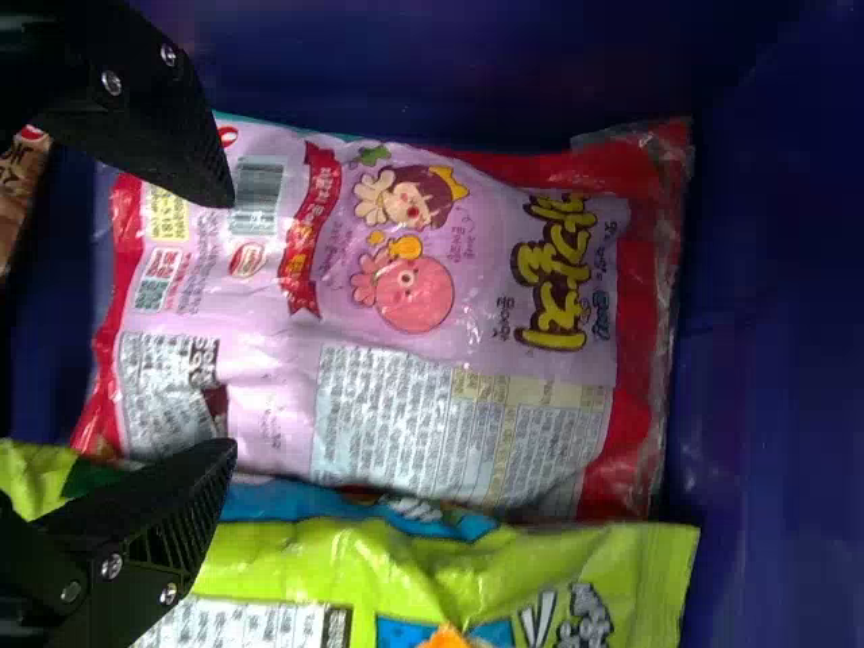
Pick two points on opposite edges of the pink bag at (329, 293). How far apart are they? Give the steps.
Physical span ~ 21.1 cm
Edge pixels: (116, 272), (673, 327)
Apparent span = sqrt((673 - 116)**2 + (327 - 272)**2) = 560 px
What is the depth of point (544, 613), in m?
0.159
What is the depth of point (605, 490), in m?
0.194
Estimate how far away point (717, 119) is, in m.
0.198
